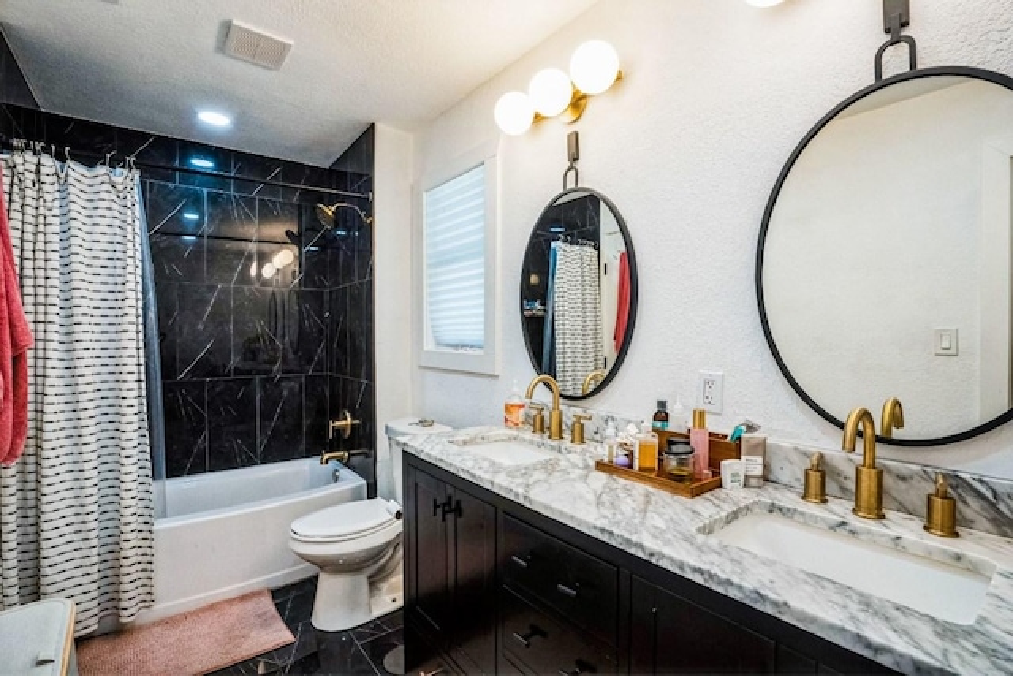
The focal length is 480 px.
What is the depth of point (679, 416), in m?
1.45
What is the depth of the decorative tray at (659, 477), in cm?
125.5
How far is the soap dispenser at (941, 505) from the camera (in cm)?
90.8
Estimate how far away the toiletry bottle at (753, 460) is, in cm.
120.6
